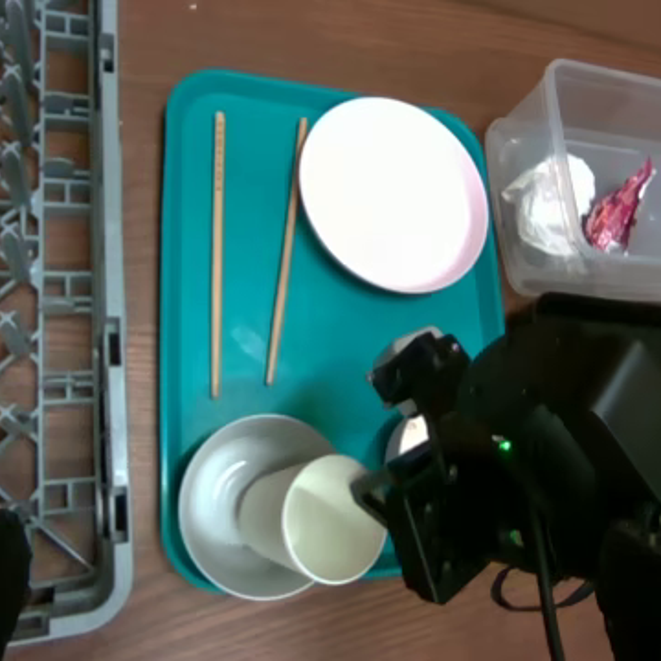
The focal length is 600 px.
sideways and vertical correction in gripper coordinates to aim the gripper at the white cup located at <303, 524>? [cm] The gripper should go 0.7 centimeters to the left and 19.1 centimeters down.
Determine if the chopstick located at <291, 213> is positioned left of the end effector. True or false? true
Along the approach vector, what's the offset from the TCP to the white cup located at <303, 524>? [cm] 20.2 centimeters or so.
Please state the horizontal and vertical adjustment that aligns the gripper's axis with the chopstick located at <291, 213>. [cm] The in-plane displacement from the gripper axis to the chopstick located at <291, 213> amounts to 2.1 centimeters to the left and 6.0 centimeters down.
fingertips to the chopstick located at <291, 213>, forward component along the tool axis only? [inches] About 16.8 inches, forward only.
